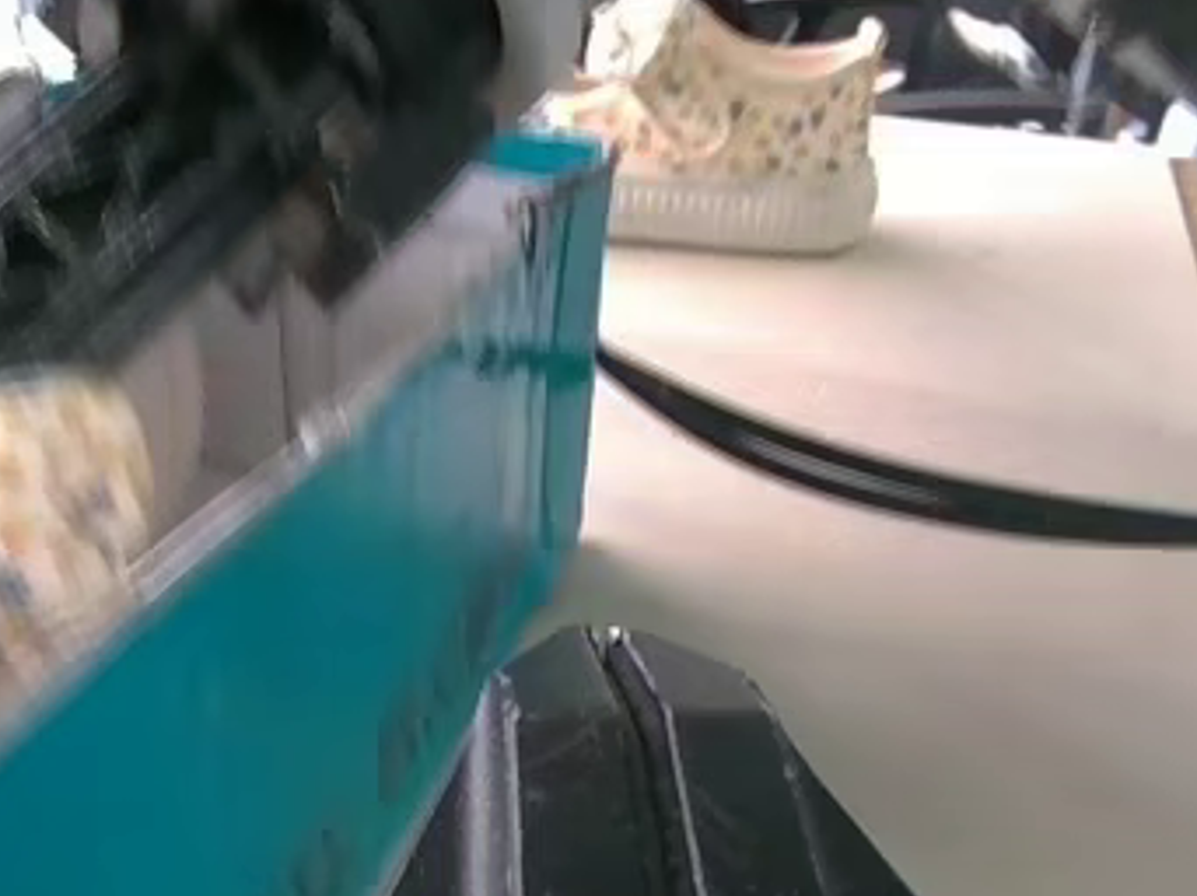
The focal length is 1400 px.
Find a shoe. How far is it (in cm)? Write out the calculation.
Location: (743, 134)
Edge pixels: (699, 247), (718, 24)
Size in pixels = √((718 - 699)² + (247 - 24)²) = 224 px
Real size ≈ 7.0 cm
Depth = focal length × real size / size in pixels = 1400 × 7.0 / 224 = 43.8 cm
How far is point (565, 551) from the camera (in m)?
0.295
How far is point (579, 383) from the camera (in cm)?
27.0
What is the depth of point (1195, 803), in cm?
24.3
